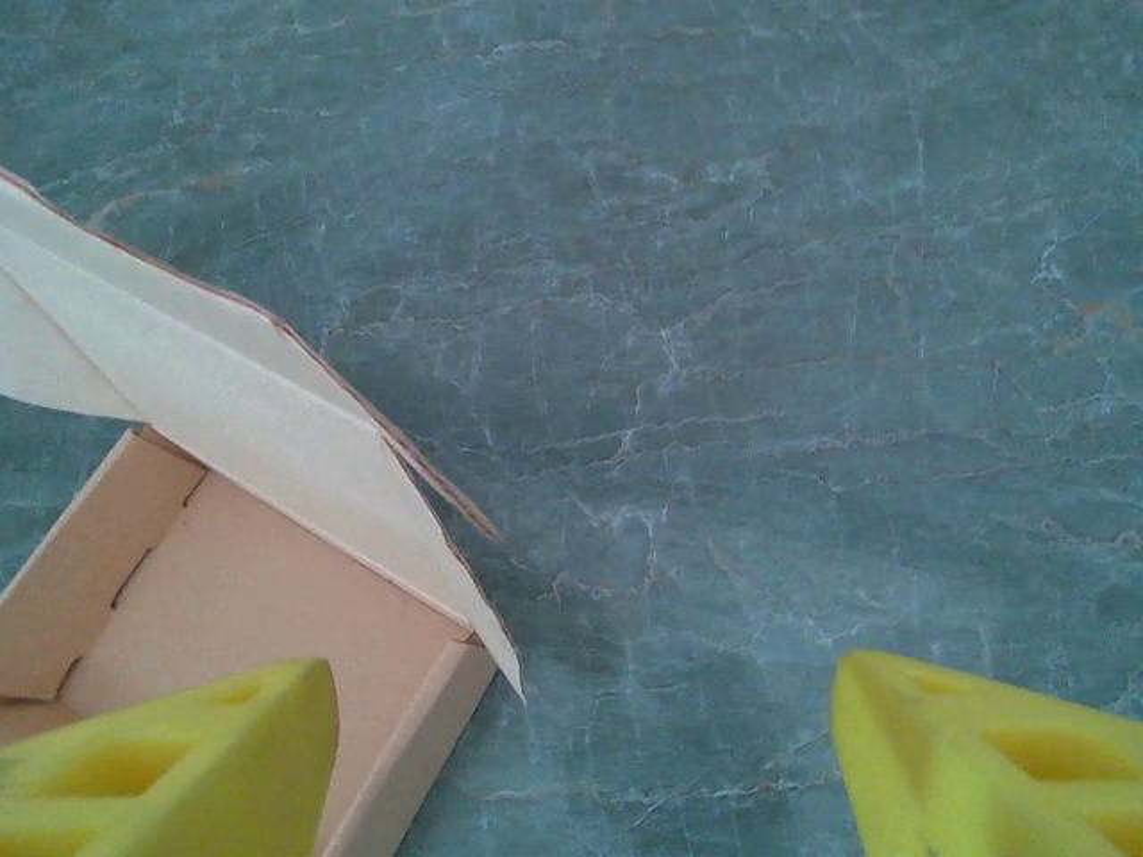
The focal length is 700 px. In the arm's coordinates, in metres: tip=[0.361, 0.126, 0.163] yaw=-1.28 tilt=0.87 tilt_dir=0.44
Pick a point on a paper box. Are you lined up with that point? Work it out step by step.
Paper box: pixel (256, 527)
Going straight down, the gripper lands at: (659, 704)
Offset right in the image ≈ -0.154 m
Offset up in the image ≈ 0.065 m
Image right, in the arm's axes = (cos(yaw), sin(yaw)) = (cos(-1.28), sin(-1.28)) = (0.287, -0.958)
Image up, in the arm's axes = (-sin(yaw), cos(yaw)) = (0.958, 0.287)
Move = offset right · image right + offset up · image up = -0.154 · (0.287, -0.958) + 0.065 · (0.958, 0.287) = (0.018, 0.166) m
Target = tip + move = (0.361, 0.126) + (0.018, 0.166) = (0.379, 0.292) m
Length of the move = √(0.018² + 0.166²) = 0.167 m
Lined up (within 0.02 m)? 0.167 ≥ 0.02, so no
